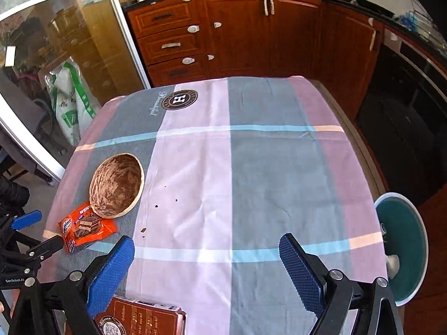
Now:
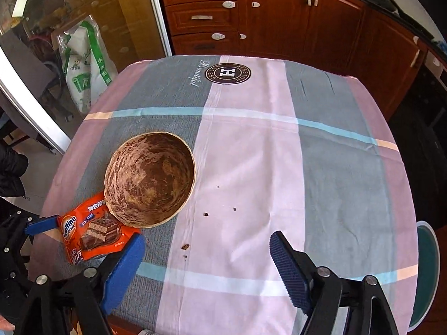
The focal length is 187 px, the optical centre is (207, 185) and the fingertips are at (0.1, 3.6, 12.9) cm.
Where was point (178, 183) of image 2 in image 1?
[137, 187]
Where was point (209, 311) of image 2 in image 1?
[161, 276]
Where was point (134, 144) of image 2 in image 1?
[108, 164]
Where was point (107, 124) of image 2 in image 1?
[91, 153]
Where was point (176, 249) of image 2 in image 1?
[137, 232]
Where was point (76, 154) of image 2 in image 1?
[70, 178]
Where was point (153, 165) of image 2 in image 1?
[121, 178]
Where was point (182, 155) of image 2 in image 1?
[138, 167]
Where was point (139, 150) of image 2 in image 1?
[111, 168]
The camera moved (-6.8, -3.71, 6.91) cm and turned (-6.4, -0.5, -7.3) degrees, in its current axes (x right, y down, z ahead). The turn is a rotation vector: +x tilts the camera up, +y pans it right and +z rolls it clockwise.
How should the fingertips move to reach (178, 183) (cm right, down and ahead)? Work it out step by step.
Match in image 1: (137, 187)
Lens distortion: too large to triangulate
Depth ≈ 19.2 cm
Right of the camera = (x − centre x) × depth ÷ focal length = (178 − 207) × 19.2 ÷ 187 = -3.0 cm
Down from the camera = (y − centre y) × depth ÷ focal length = (183 − 185) × 19.2 ÷ 187 = -0.2 cm
From the fingertips = (right, down, depth) − fingertips = (-3.0, -0.2, 19.2) − (0.1, 3.6, 12.9) = (-3.1, -3.8, 6.3) cm
Between the fingers? no
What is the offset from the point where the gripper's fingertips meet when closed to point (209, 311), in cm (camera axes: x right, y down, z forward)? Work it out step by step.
Match in image 1: (161, 276)
Lens distortion: too large to triangulate
Depth ≈ 14.4 cm
Right of the camera ≈ 0.2 cm
Down from the camera ≈ 11.7 cm
From the fingertips = (right, down, depth) − fingertips = (0.2, 11.7, 14.4) − (0.1, 3.6, 12.9) = (0.1, 8.1, 1.5) cm
Between the fingers? no
